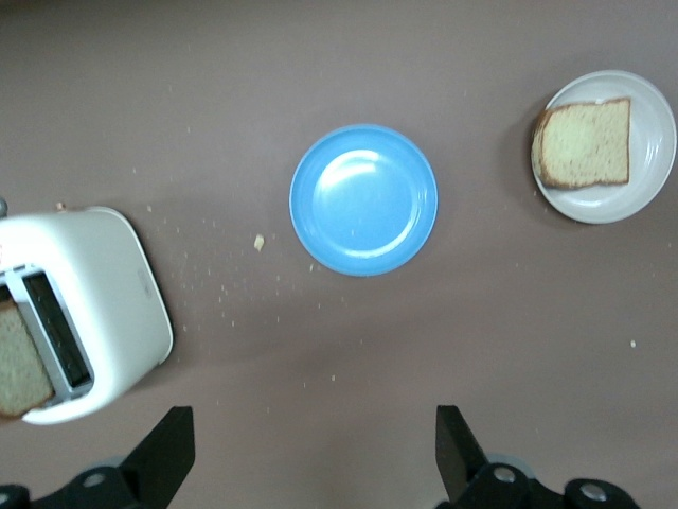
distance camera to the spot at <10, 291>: 43.3 cm
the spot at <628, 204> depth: 56.5 cm
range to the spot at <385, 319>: 59.7 cm
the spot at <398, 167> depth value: 55.6 cm
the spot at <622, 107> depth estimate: 53.6 cm
